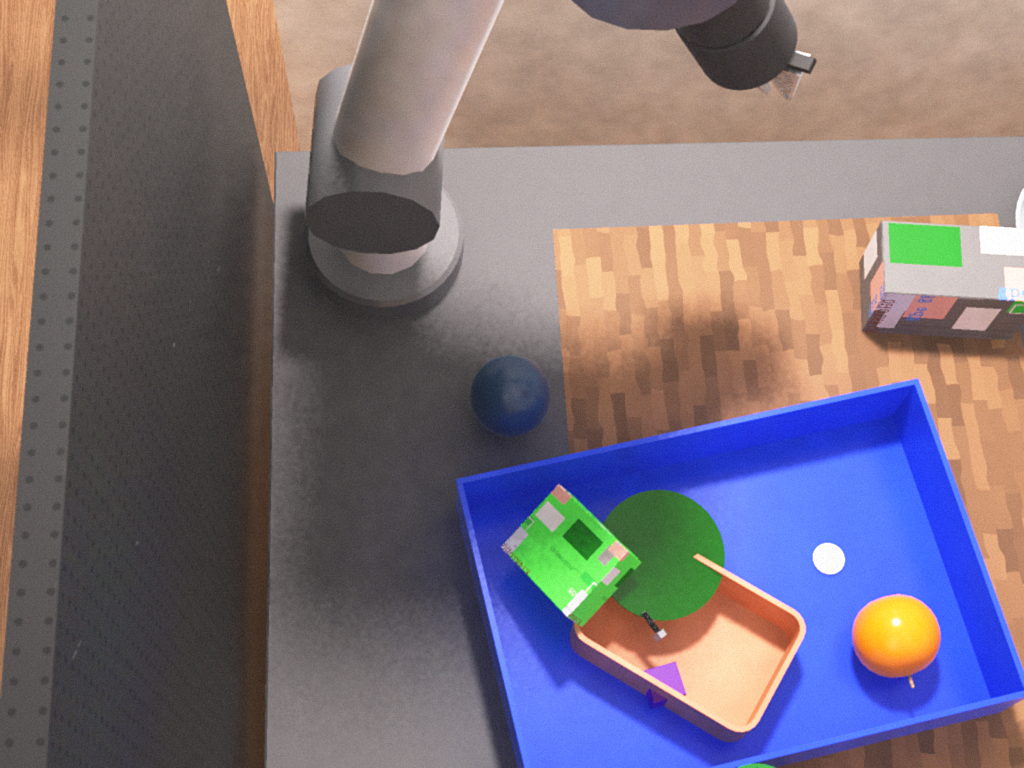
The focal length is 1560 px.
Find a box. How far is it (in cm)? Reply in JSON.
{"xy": [943, 280], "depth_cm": 127.7}
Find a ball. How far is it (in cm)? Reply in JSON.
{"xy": [510, 395], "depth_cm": 124.4}
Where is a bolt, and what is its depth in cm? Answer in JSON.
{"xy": [654, 627], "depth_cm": 118.9}
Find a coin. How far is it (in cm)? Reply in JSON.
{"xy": [828, 558], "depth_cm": 126.3}
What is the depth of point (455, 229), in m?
1.331
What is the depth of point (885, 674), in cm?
119.6
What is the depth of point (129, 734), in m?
0.768
